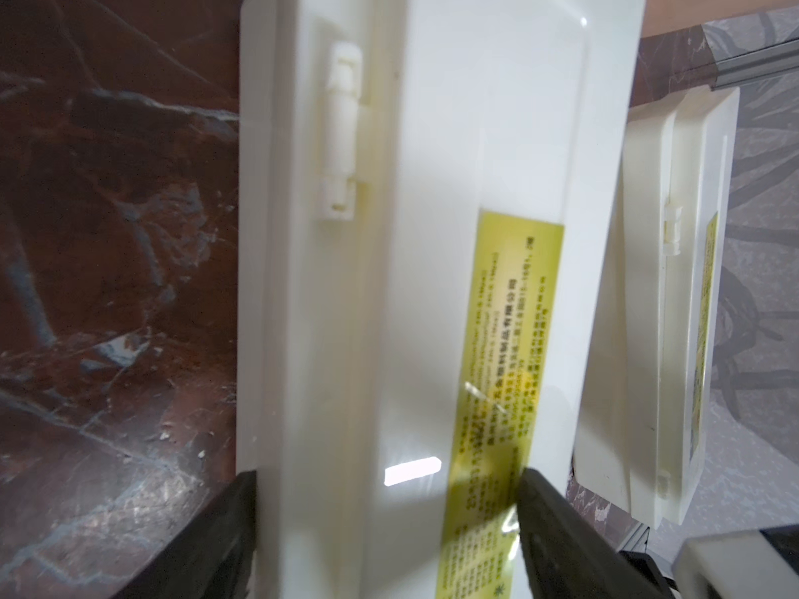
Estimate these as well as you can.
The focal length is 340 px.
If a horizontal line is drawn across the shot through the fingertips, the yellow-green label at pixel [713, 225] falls above it.
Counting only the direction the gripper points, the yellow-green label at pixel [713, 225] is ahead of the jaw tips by 0.158m.
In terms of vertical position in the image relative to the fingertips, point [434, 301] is further up.
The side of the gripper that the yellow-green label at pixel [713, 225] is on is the right.
